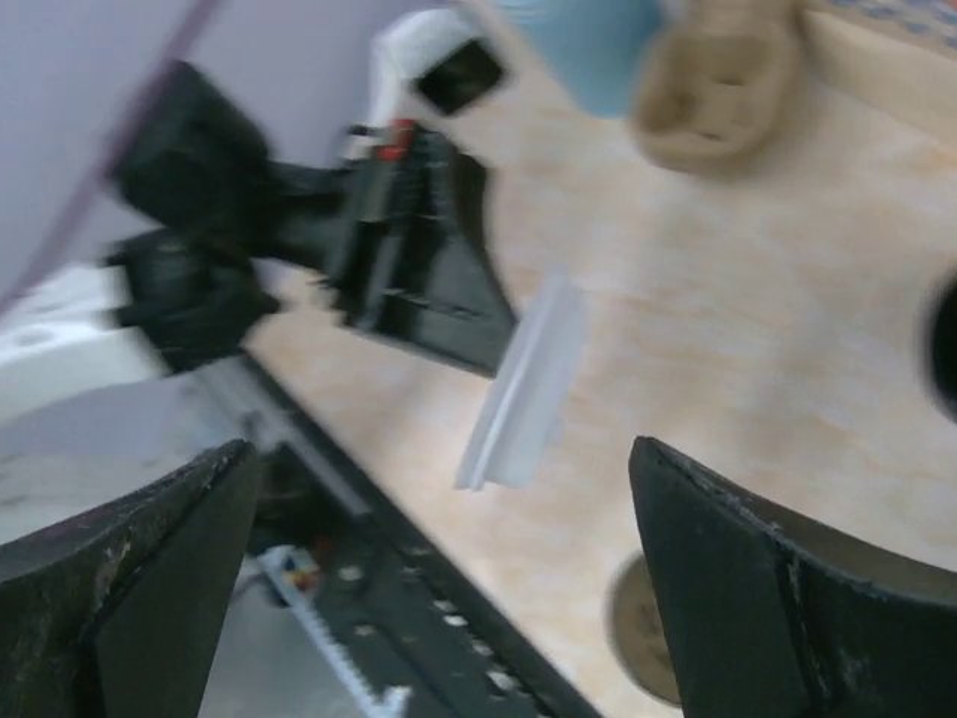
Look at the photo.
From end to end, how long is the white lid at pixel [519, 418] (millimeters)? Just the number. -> 68
